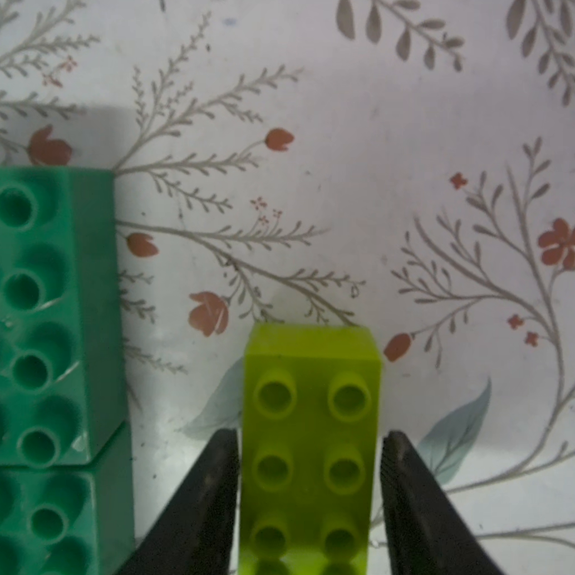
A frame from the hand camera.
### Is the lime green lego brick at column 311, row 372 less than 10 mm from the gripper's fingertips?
No.

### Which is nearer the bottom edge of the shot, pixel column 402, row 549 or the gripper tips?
Pixel column 402, row 549.

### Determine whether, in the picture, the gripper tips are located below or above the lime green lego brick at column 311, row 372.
Below.

